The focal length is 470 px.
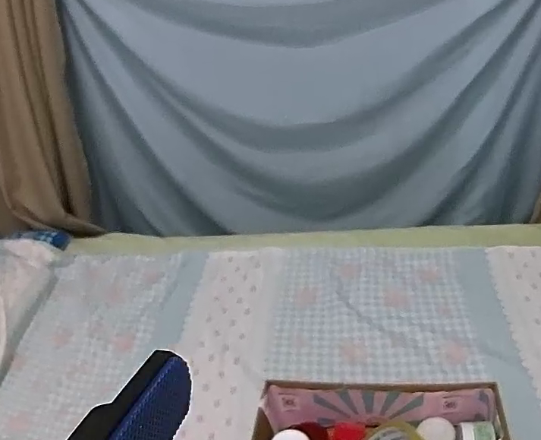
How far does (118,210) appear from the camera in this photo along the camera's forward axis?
1.389 metres

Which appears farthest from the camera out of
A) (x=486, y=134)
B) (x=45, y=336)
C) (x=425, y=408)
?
(x=486, y=134)

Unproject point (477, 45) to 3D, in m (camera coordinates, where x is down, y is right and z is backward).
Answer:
(-0.430, 0.478, -0.991)

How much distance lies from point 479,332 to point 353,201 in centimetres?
55.9

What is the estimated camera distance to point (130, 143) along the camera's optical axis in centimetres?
126.0

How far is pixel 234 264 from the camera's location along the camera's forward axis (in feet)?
3.534

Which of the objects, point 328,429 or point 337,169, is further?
point 337,169

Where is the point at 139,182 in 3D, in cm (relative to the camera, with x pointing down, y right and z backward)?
(-10.6, -38.1, -131.5)

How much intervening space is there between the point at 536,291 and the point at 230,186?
82.3 cm

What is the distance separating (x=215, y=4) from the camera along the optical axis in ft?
3.423

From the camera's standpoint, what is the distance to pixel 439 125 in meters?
1.114

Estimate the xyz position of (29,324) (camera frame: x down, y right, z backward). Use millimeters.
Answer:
(232, -584, -982)

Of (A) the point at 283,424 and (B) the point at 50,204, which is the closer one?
(A) the point at 283,424

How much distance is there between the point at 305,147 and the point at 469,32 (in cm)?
50.2

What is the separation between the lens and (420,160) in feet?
3.837

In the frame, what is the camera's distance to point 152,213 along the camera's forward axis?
53.63 inches

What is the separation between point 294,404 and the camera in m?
0.643

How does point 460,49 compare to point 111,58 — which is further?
point 111,58

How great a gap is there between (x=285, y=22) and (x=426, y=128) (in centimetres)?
44.0

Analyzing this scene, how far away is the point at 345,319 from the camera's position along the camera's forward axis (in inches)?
34.69

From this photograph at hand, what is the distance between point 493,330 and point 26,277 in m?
1.083

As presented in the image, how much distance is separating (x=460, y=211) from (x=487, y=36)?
49.4 cm

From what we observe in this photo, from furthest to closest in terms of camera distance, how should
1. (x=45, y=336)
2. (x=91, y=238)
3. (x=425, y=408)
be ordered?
(x=91, y=238) > (x=45, y=336) > (x=425, y=408)
